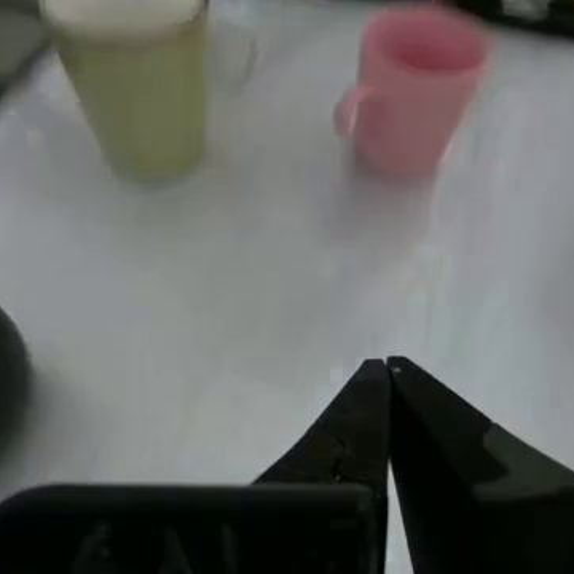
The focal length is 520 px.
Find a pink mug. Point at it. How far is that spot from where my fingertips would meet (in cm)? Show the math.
Where the fingertips would meet: at (383, 378), depth ≈ 10.9 cm
Pink mug: at (410, 104), depth ≈ 33.6 cm
Ahead = object depth - fingertip depth = 33.6 - 10.9 = 22.7 cm
Right of the fingertips ≈ 4.0 cm
Down from the fingertips ≈ -14.0 cm
Total distance = √(ahead² + right² + down²) = √(22.7² + 4.0² + (-14.0)²) = 27.0 cm
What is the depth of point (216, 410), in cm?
29.2
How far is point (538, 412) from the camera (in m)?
0.309
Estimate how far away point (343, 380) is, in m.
0.309
